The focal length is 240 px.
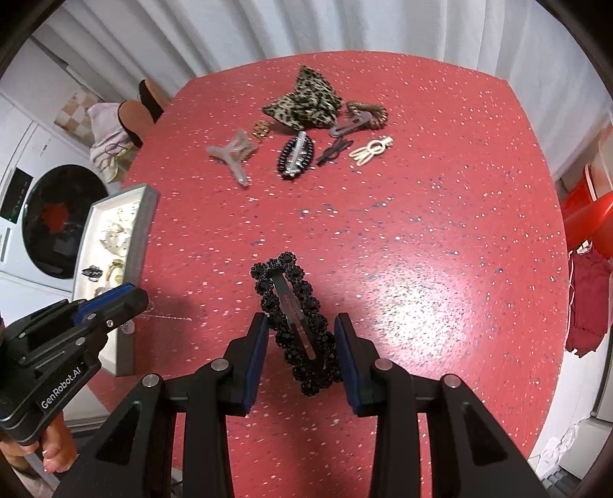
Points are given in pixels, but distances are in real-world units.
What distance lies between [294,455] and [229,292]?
0.188 meters

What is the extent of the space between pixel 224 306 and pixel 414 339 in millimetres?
191

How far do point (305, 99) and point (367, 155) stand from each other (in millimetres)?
108

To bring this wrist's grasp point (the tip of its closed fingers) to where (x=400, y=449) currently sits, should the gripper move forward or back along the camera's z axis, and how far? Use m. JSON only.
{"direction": "back", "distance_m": 0.090}

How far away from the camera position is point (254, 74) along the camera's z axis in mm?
354

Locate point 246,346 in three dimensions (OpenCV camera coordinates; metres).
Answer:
(-0.021, 0.033, 0.086)

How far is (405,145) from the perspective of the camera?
0.232 metres

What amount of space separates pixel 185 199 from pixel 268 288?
24.5cm

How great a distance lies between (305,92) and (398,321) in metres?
0.280

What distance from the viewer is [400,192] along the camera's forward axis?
0.723 ft

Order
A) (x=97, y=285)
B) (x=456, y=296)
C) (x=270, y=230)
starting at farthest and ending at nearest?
(x=97, y=285) → (x=270, y=230) → (x=456, y=296)

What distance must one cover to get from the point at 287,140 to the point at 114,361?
421mm

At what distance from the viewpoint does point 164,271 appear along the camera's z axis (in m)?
0.275

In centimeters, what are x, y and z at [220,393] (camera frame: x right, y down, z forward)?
(-2.6, 4.2, 6.4)

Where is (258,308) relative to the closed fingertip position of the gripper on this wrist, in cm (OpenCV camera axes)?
(-4.2, 1.0, 9.9)

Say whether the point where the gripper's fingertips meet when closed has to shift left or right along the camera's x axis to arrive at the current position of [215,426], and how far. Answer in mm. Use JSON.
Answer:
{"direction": "left", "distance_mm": 23}

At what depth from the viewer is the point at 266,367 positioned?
0.695ft

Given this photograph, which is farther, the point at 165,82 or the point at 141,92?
the point at 165,82

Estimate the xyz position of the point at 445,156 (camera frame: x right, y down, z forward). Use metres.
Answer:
(0.169, -0.123, 0.216)

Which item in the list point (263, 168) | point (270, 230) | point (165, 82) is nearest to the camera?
point (270, 230)

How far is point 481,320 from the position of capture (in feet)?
0.556

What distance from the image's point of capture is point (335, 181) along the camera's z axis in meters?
0.242

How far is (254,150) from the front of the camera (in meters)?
0.285

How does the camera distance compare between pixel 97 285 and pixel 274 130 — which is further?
pixel 97 285

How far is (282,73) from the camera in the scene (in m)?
0.329

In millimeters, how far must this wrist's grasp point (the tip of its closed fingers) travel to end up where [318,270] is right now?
99

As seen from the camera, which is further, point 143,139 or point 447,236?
point 143,139
